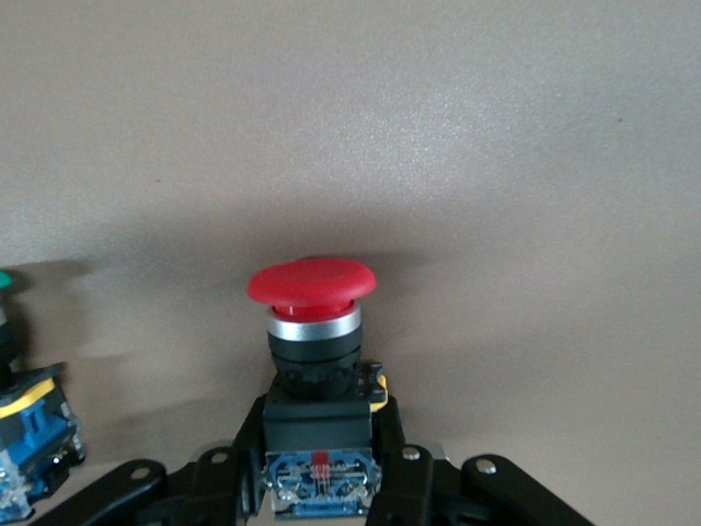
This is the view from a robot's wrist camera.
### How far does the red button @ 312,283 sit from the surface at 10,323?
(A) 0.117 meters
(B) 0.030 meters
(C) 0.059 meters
(A) 0.117 meters

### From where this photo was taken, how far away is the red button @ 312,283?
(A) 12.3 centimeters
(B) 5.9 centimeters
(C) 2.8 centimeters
(A) 12.3 centimeters

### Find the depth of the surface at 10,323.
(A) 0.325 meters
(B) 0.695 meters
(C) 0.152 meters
(C) 0.152 meters

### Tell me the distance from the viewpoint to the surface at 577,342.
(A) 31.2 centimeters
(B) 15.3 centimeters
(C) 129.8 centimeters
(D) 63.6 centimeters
(B) 15.3 centimeters

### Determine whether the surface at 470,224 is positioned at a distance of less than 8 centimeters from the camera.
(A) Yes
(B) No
(B) No

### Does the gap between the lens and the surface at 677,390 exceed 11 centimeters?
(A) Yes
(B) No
(A) Yes

